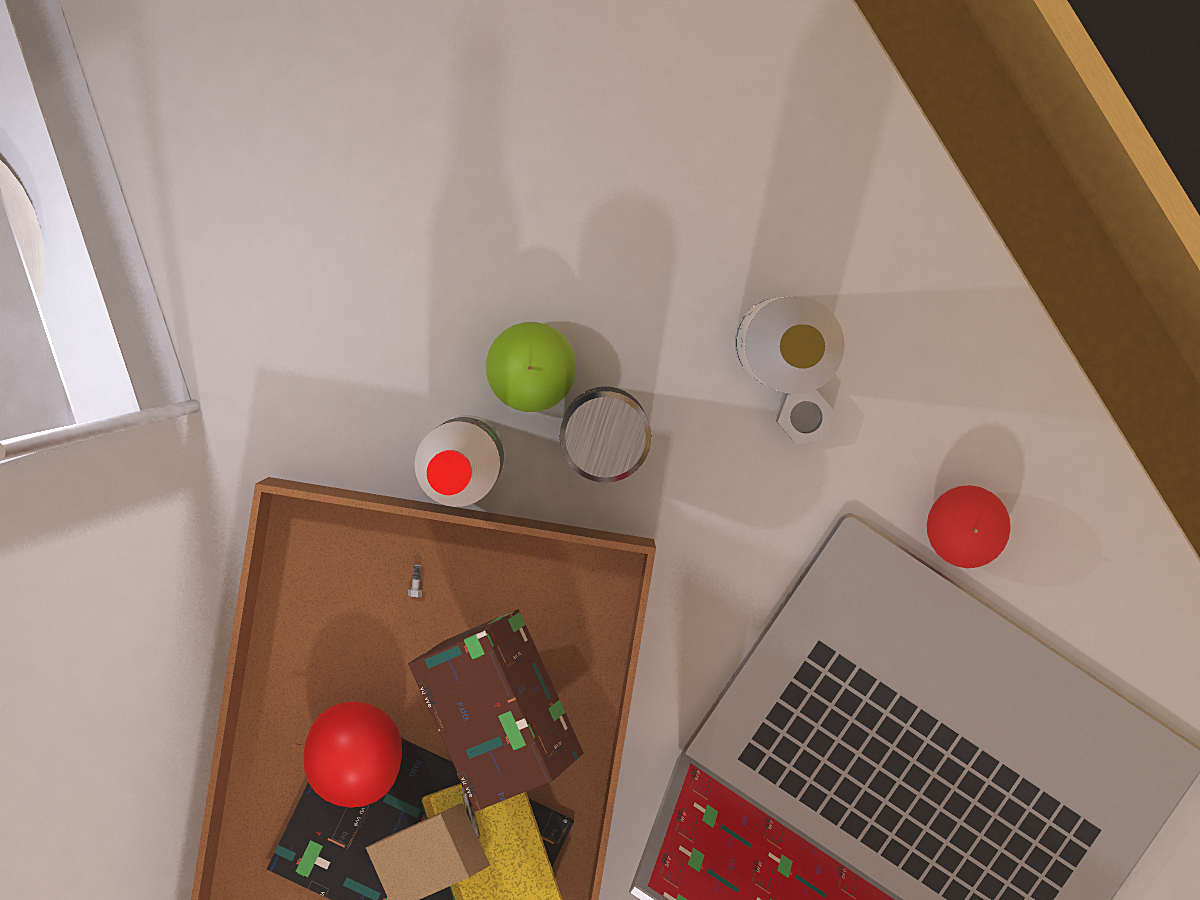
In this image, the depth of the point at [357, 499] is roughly 6.1 ft.
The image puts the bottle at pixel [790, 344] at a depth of 5.6 ft.
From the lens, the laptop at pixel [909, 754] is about 6.3 ft away.
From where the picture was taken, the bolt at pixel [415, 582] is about 6.3 ft away.
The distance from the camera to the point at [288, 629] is 6.3 ft.
